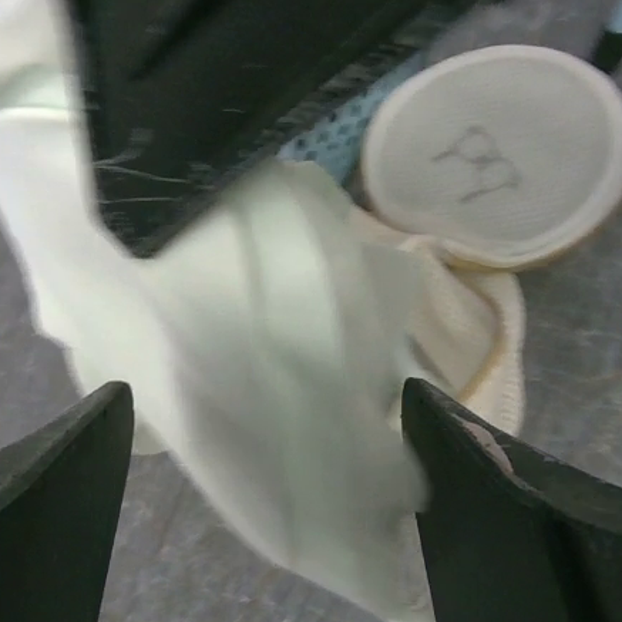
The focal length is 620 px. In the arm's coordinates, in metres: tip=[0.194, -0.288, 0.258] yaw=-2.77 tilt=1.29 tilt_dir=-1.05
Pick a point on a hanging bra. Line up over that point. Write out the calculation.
Hanging bra: pixel (272, 330)
Where the gripper would land: (265, 394)
Offset right in the image ~ 0.018 m
Offset up in the image ~ 0.004 m
Image right, in the arm's axes = (cos(yaw), sin(yaw)) = (cos(-2.77), sin(-2.77)) = (-0.932, -0.363)
Image up, in the arm's axes = (-sin(yaw), cos(yaw)) = (0.363, -0.932)
Move = offset right * image right + offset up * image up = 0.018 * (-0.932, -0.363) + 0.004 * (0.363, -0.932) = (-0.015, -0.010) m
New position = tip + move = (0.194, -0.288) + (-0.015, -0.010) = (0.179, -0.298) m
Distance to move = sqrt((-0.015)**2 + (-0.010)**2) = 0.018 m
Lined up before the move (within 0.02 m)? 0.018 < 0.02, so yes
